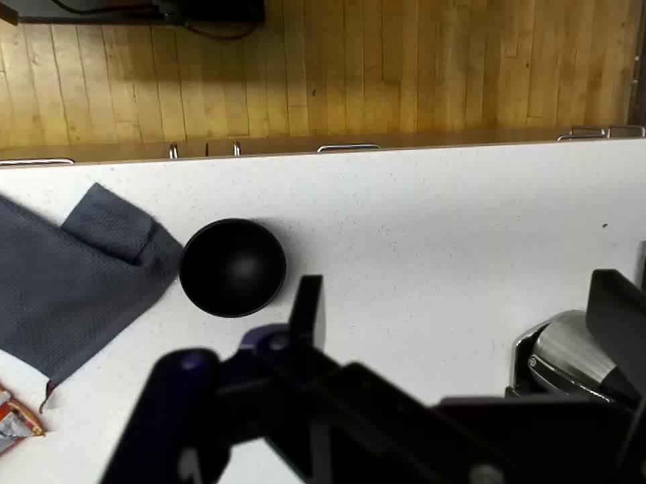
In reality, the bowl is 12.1 centimeters wide.
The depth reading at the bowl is 61.6 centimeters.
